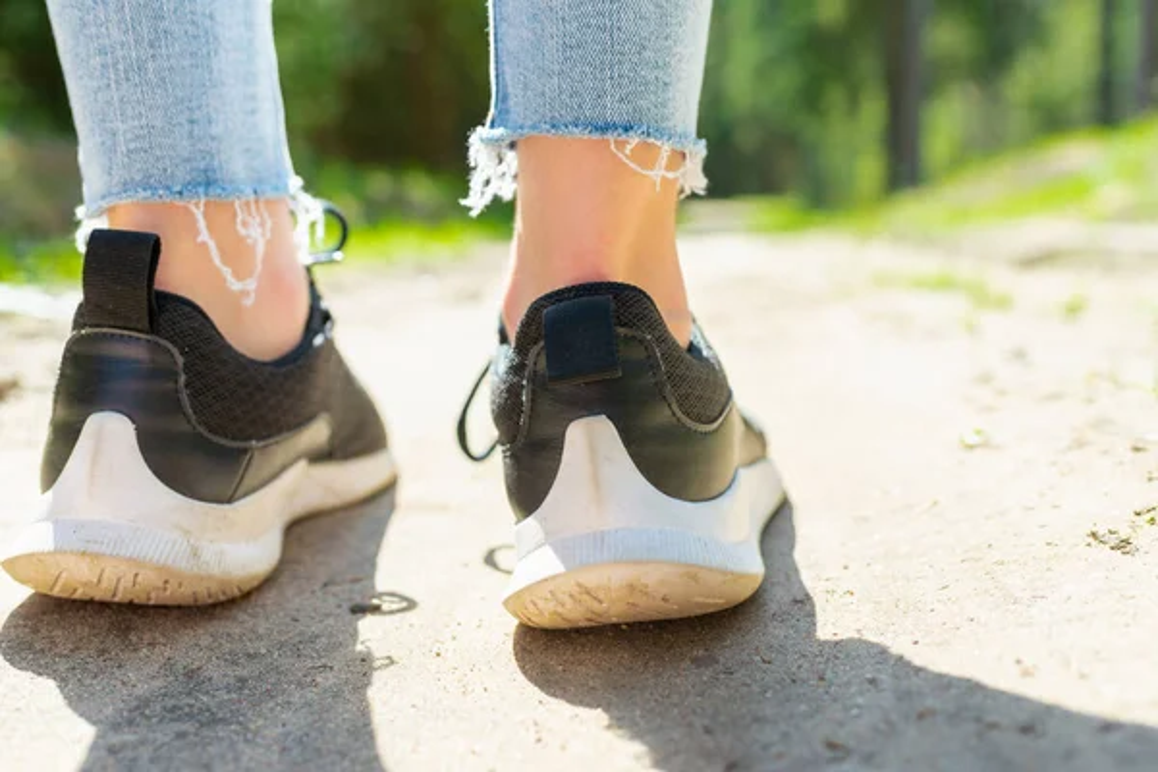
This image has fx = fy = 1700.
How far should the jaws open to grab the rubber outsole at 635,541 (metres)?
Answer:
0.08m
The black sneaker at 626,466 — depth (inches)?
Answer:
21in
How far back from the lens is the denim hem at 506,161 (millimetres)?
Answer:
578mm
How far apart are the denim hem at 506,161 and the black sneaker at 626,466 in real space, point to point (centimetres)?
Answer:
12cm
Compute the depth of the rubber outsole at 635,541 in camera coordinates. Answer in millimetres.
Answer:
528mm
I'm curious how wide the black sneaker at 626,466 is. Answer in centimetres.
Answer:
8cm
